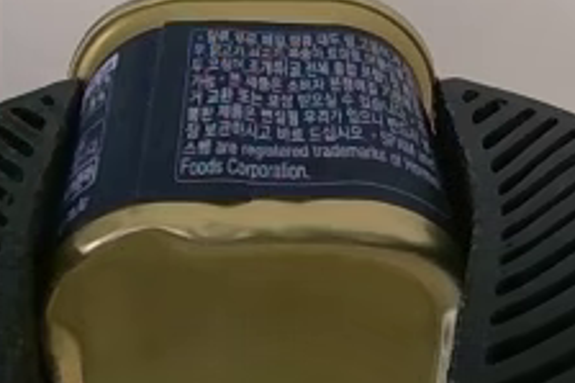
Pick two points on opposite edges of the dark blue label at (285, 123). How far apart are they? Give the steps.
Physical span ≈ 3.8 cm
Edge pixels: (78, 128), (427, 120)
Apparent span = √((427 − 78)² + (128 − 120)²) = 349 px
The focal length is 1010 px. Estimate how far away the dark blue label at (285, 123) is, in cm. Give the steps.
Distance = focal length × physical span ÷ apparent span = 1010 × 3.8 ÷ 349 = 11.0 cm
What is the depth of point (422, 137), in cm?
11.0
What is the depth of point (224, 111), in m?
0.106
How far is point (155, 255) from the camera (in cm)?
9.5
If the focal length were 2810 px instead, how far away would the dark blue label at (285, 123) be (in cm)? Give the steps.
Distance = focal length × physical span ÷ apparent span = 2810 × 3.8 ÷ 349 = 30.6 cm
